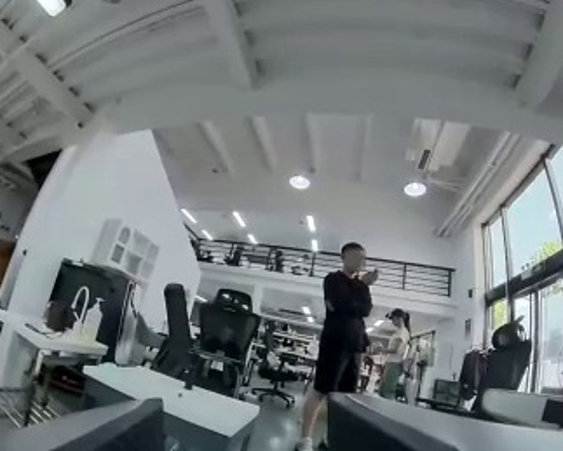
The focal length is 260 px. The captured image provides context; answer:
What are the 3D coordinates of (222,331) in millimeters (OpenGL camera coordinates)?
(-470, -851, -1952)

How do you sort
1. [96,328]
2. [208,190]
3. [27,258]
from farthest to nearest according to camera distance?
[208,190], [27,258], [96,328]

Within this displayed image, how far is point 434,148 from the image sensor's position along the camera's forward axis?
5034 mm

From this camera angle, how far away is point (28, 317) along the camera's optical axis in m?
1.302

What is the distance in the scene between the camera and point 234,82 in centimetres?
189.7

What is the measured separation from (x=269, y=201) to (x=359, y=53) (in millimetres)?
6218

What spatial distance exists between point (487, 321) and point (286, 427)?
5127mm

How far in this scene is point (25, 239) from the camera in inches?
78.32

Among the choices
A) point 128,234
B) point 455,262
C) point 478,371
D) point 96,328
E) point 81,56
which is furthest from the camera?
point 455,262

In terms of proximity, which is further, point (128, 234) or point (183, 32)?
point (128, 234)

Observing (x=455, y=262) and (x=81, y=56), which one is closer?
(x=81, y=56)

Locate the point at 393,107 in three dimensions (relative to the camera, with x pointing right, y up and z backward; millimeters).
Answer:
(714, 769, -1623)

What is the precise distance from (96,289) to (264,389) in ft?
8.927

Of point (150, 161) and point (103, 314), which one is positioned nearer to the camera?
point (103, 314)

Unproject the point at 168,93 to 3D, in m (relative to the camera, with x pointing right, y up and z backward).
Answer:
(-0.928, 1.166, -2.063)

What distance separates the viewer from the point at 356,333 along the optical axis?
185.9 centimetres

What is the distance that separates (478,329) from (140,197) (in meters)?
7.045

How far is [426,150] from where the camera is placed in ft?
15.727

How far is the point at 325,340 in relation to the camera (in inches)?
74.77

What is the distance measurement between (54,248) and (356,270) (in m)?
2.545

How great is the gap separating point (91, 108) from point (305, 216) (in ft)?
19.521

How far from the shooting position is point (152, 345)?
5.903 feet

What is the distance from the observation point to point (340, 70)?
1.731 metres
